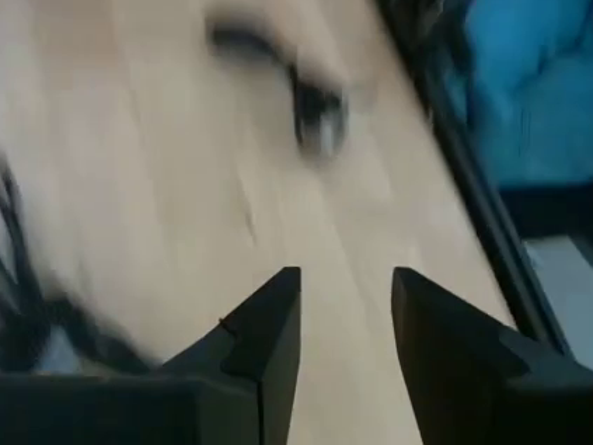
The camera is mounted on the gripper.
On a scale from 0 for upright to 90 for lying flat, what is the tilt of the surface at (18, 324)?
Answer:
84°
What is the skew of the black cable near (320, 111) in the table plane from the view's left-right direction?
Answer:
53°
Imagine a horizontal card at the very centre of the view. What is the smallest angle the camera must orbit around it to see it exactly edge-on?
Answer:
64°
